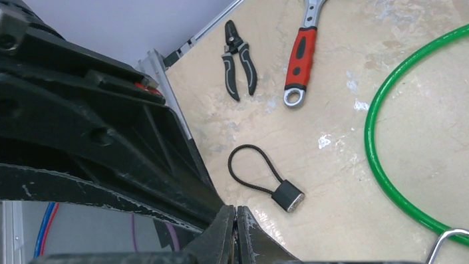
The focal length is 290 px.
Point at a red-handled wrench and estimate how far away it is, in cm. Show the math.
Position in the image: (300, 64)
Edge pixels: (292, 50), (313, 55)
Span in pixels = sqrt((313 - 292)^2 + (55 - 50)^2) = 22 px
Real span: about 3.3 cm
Depth = focal length * real span / span in pixels = 290 * 3.3 / 22 = 43.5 cm
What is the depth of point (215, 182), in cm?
47.1
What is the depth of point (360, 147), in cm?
37.7
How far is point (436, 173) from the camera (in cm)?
32.8
